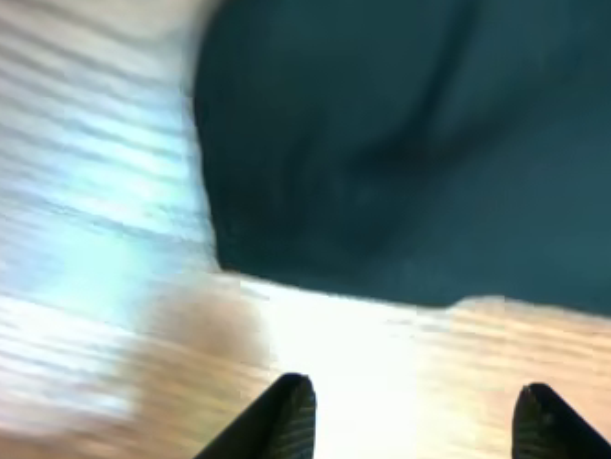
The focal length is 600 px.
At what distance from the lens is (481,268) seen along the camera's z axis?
8.28 inches

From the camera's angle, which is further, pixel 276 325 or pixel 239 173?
pixel 276 325

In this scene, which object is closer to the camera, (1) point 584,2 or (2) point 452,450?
(1) point 584,2

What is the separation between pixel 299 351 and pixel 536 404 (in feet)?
0.513

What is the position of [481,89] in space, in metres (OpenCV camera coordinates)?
(0.054, -0.043, 0.175)

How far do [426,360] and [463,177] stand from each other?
0.266ft

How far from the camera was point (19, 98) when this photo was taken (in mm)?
180

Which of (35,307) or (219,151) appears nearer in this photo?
(219,151)

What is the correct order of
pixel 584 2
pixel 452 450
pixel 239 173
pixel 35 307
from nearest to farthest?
pixel 584 2, pixel 239 173, pixel 35 307, pixel 452 450

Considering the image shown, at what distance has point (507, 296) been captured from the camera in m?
0.217

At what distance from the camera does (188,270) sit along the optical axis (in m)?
0.211

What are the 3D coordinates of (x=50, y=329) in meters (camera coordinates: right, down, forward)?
(-0.085, 0.033, 0.224)

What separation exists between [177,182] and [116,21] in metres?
0.050

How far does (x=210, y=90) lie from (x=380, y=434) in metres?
0.159

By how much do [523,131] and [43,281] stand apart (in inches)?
6.43

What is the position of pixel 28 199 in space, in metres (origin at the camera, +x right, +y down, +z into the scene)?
(-0.082, -0.010, 0.197)

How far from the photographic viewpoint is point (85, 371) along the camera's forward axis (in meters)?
0.233

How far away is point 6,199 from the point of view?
7.76 inches

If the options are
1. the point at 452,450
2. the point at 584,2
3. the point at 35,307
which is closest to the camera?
the point at 584,2

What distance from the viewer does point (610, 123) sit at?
18.0 centimetres

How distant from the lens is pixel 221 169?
0.626ft

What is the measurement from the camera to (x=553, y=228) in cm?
20.2

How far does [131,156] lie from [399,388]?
13.4 cm
